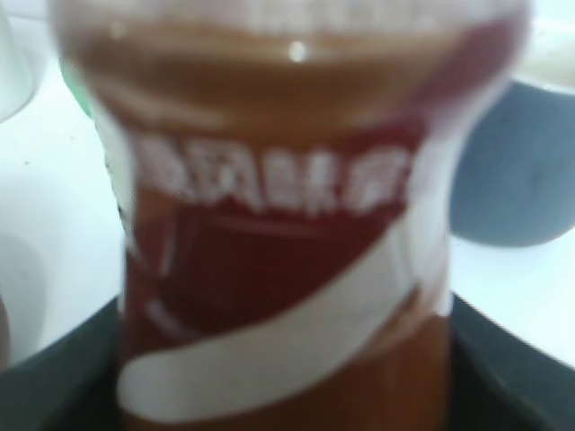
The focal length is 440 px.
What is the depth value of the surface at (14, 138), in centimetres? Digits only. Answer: 24.5
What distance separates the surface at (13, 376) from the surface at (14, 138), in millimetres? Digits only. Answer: 215
